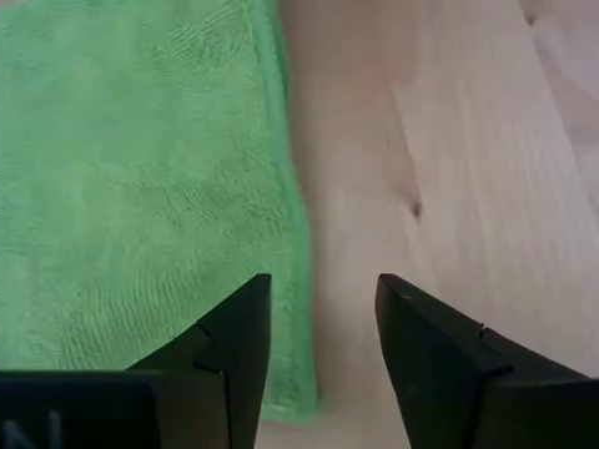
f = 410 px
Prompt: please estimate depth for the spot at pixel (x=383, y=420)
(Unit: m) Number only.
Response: 0.12

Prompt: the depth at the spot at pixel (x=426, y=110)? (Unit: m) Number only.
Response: 0.14

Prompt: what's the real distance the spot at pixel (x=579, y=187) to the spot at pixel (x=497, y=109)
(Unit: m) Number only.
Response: 0.03

